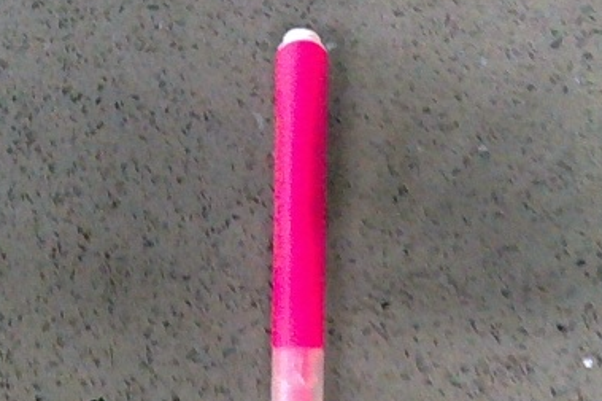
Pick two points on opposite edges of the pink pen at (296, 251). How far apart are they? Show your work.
True size ≈ 1.4 cm
Edge pixels: (274, 251), (325, 252)
Size in the image = √((325 - 274)² + (252 - 251)²) = 51 px
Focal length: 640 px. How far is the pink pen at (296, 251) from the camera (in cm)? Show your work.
Distance = focal length × true size / size in the image = 640 × 1.4 / 51 = 17.6 cm
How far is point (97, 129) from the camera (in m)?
0.197
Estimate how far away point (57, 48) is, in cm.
20.0
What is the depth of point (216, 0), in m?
0.201
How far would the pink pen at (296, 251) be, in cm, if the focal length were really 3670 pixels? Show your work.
Distance = focal length × true size / size in the image = 3670 × 1.4 / 51 = 100.7 cm
